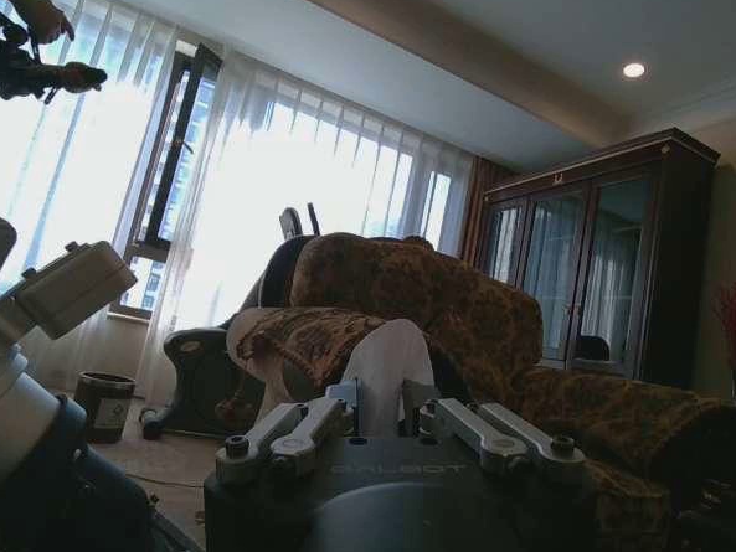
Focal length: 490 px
Point [680, 115] appears at a camera distance of 10.1 feet.
Point [593, 385] appears at a camera distance of 4.9 feet.
Point [355, 185] appears at a camera distance of 12.0 feet.
Point [623, 56] appears at a camera distance of 9.2 feet.
Point [516, 324] appears at a camera distance of 5.8 feet.
Point [279, 161] appears at a camera distance of 11.3 feet.
